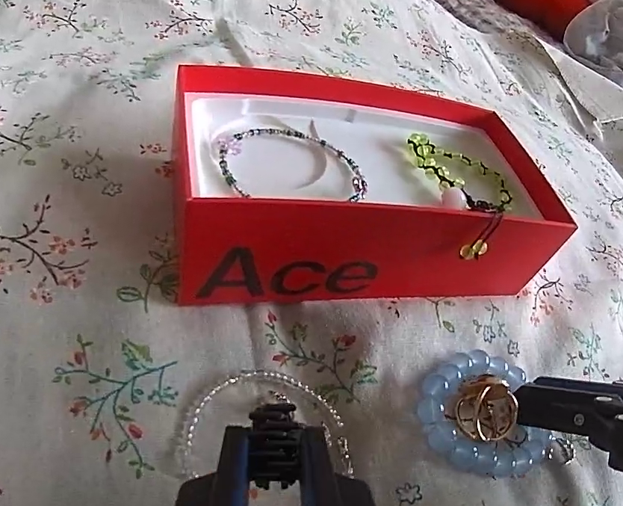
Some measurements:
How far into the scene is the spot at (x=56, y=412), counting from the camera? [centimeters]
about 13.2 centimeters
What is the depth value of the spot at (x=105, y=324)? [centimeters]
about 15.8 centimeters
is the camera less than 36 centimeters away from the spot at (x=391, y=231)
yes
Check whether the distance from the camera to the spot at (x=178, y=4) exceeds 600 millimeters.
no
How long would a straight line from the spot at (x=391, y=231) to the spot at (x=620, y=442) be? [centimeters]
about 10.9 centimeters
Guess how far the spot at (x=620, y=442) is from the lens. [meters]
about 0.113 meters
